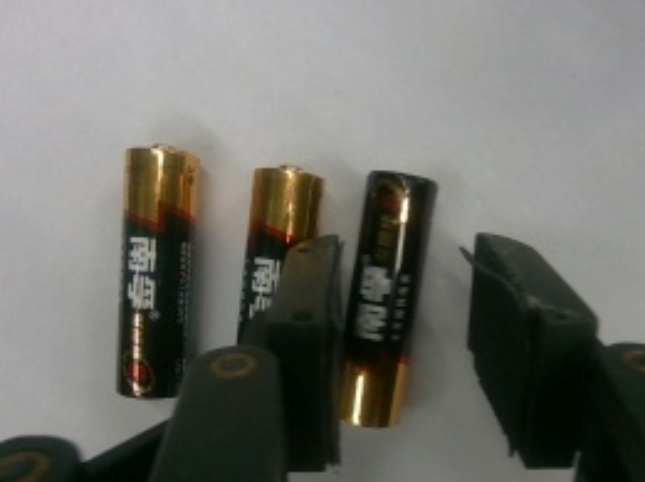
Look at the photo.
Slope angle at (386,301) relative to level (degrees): 4°
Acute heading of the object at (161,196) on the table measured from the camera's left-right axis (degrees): 87°
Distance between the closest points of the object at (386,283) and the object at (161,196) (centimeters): 3.1 cm
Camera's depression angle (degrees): 83°
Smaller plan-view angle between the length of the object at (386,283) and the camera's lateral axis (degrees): 82°
